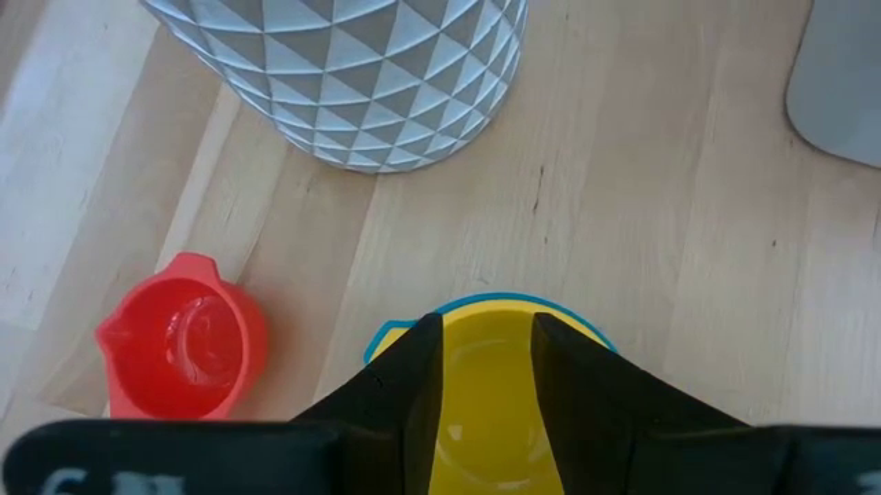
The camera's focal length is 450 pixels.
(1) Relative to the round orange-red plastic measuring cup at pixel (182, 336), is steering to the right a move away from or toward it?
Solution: away from
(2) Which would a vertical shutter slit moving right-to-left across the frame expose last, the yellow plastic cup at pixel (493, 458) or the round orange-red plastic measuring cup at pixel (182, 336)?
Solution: the round orange-red plastic measuring cup
